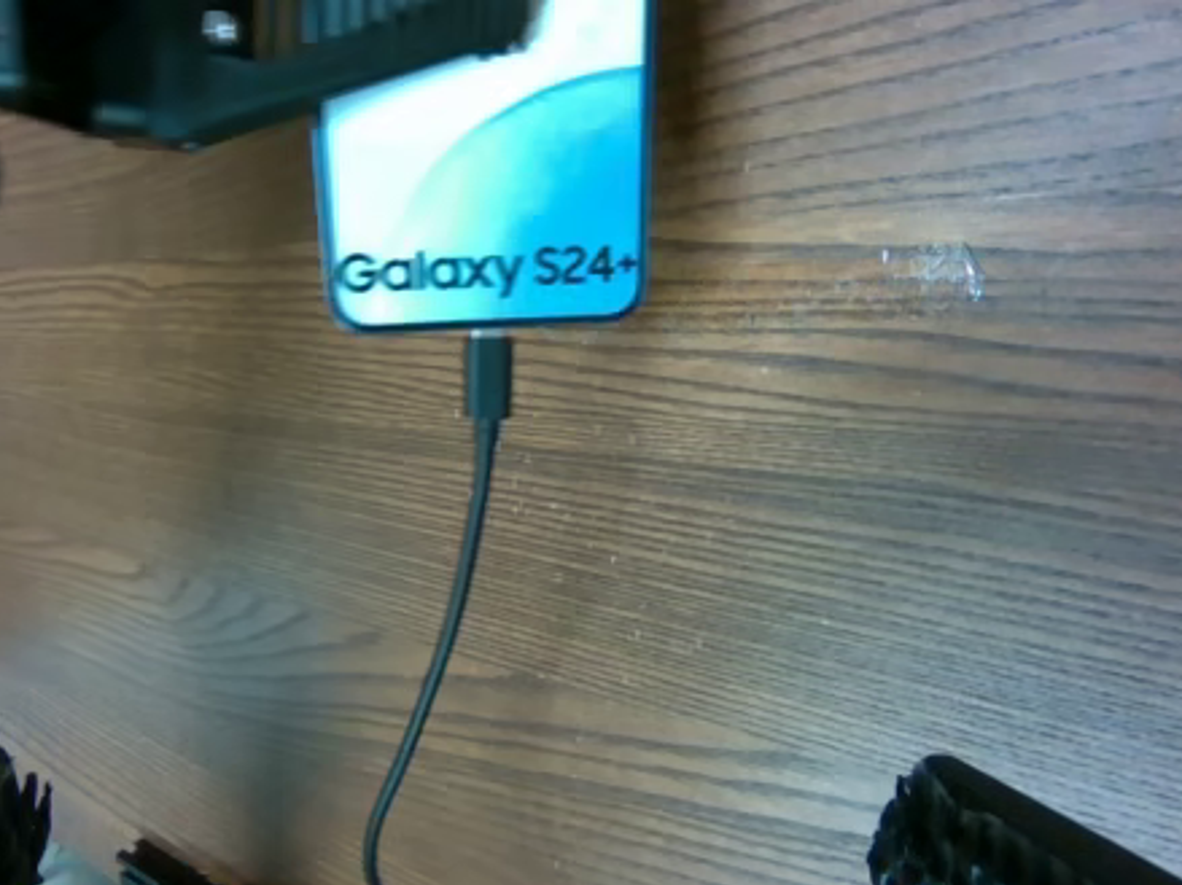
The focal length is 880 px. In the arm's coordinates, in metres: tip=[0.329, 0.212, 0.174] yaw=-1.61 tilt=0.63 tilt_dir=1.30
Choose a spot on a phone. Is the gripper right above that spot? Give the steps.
Phone: at (485, 151)
Where the gripper would land: (878, 453)
Offset right in the image ≈ -0.072 m
Offset up in the image ≈ 0.075 m
Image right, in the arm's axes = (cos(yaw), sin(yaw)) = (cos(-1.61), sin(-1.61)) = (-0.039, -0.999)
Image up, in the arm's axes = (-sin(yaw), cos(yaw)) = (0.999, -0.039)
Move = offset right × image right + offset up × image up = -0.072 × (-0.039, -0.999) + 0.075 × (0.999, -0.039) = (0.078, 0.069) m
Goal = tip + move = (0.329, 0.212) + (0.078, 0.069) = (0.407, 0.281) m
Distance to move = √(0.078² + 0.069²) = 0.104 m
Lined up (within 0.02 m)? 0.104 ≥ 0.02, so no
